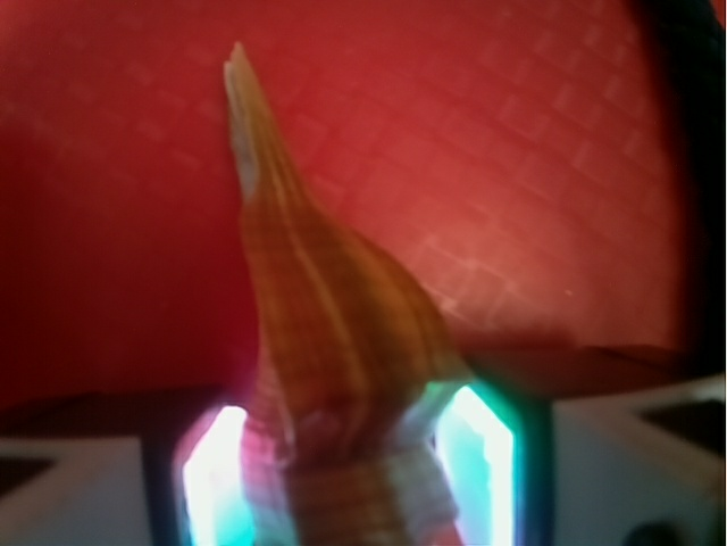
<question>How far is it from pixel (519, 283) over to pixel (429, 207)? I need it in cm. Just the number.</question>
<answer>2.2</answer>
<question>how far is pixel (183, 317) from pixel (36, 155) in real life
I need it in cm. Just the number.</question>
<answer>4.2</answer>
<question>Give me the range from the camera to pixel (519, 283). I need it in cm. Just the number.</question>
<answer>6.9</answer>
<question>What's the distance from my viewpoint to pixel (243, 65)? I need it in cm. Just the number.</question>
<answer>6.7</answer>
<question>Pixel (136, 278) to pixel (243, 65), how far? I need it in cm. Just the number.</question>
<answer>4.3</answer>
